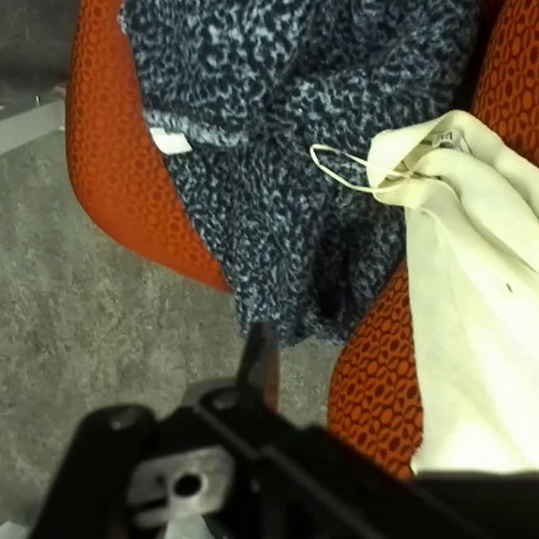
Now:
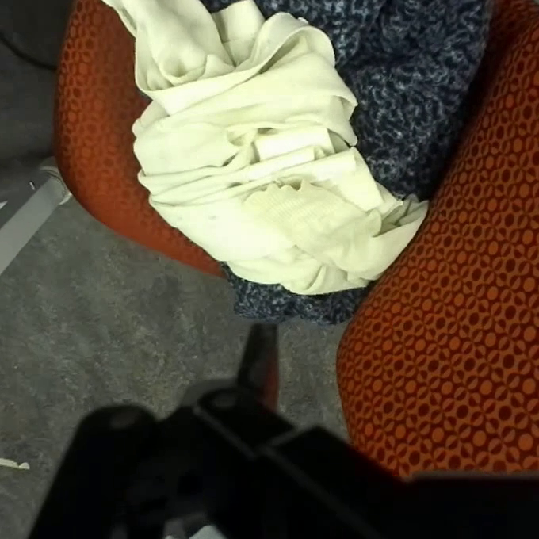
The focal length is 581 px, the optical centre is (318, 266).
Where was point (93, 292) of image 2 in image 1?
[70, 229]
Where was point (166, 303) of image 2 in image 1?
[137, 263]
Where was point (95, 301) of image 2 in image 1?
[69, 238]
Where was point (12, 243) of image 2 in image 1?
out of view
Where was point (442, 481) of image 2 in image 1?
on the gripper
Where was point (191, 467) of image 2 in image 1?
on the gripper
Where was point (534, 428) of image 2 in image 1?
hidden
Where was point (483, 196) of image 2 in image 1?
hidden
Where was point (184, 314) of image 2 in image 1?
[152, 281]
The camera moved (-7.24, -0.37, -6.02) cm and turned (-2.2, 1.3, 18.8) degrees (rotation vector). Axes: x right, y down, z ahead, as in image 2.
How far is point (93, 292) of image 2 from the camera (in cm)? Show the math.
In image 1: (70, 229)
Lens distortion: small
Corrected for the turn = (70, 229) rotated by (2.2, -1.3, -18.8) degrees = (52, 292)
Disparity in x = 52 − 93 = -41 px
Pixels from centre = 52 − 318 = -266 px
Depth = (focal length × move right − pixels from centre × move ahead) ÷ disparity = (581 × (-7.24) − (-266) × (-6.02)) ÷ (-41) = (-4206.44 − 1601.32) ÷ (-41) = -5807.76 ÷ (-41) = 141.7 cm
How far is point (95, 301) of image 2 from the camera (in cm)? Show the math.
In image 1: (69, 238)
Lens distortion: small
Corrected for the turn = (69, 238) rotated by (2.2, -1.3, -18.8) degrees = (54, 300)
Disparity in x = 54 − 95 = -41 px
Pixels from centre = 54 − 318 = -264 px
Depth = (focal length × move right − pixels from centre × move ahead) ÷ disparity = (581 × (-7.24) − (-264) × (-6.02)) ÷ (-41) = (-4206.44 − 1589.28) ÷ (-41) = -5795.72 ÷ (-41) = 141.4 cm
